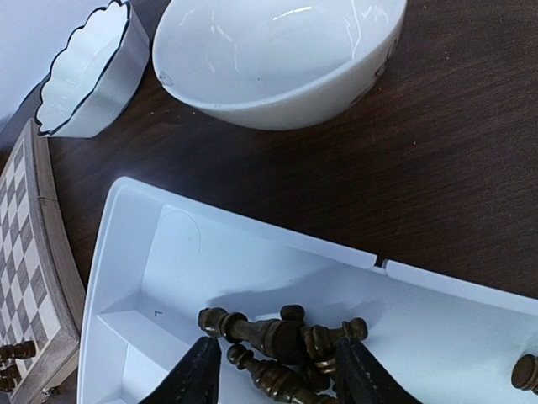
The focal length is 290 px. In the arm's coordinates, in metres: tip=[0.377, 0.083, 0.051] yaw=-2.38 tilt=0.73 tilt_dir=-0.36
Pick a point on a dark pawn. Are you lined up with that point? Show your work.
Dark pawn: pixel (277, 380)
Spot straight below the gripper: (295, 339)
Gap right in the image ≈ -0.007 m
Gap up in the image ≈ -0.019 m
Image right, in the arm's axes = (cos(yaw), sin(yaw)) = (cos(-2.38), sin(-2.38)) = (-0.724, -0.690)
Image up, in the arm's axes = (-sin(yaw), cos(yaw)) = (0.690, -0.724)
Move = gap right × image right + gap up × image up = -0.007 × (-0.724, -0.690) + (-0.019) × (0.690, -0.724) = (-0.008, 0.019) m
Target = tip + move = (0.377, 0.083) + (-0.008, 0.019) = (0.369, 0.102) m
Distance to move = √((-0.008)² + 0.019²) = 0.021 m
Lined up (within 0.02 m)? 0.021 ≥ 0.02, so no
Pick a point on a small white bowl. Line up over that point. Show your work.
Small white bowl: pixel (87, 69)
Spot straight below the gripper: (295, 339)
Gap right in the image ≈ -0.220 m
Gap up in the image ≈ 0.227 m
Image right, in the arm's axes = (cos(yaw), sin(yaw)) = (cos(-2.38), sin(-2.38)) = (-0.724, -0.690)
Image up, in the arm's axes = (-sin(yaw), cos(yaw)) = (0.690, -0.724)
Move = gap right × image right + gap up × image up = -0.220 × (-0.724, -0.690) + 0.227 × (0.690, -0.724) = (0.316, -0.013) m
Target = tip + move = (0.377, 0.083) + (0.316, -0.013) = (0.693, 0.070) m
Distance to move = √(0.316² + (-0.013)²) = 0.316 m
Lined up already (within 0.02 m)? 0.316 ≥ 0.02, so no
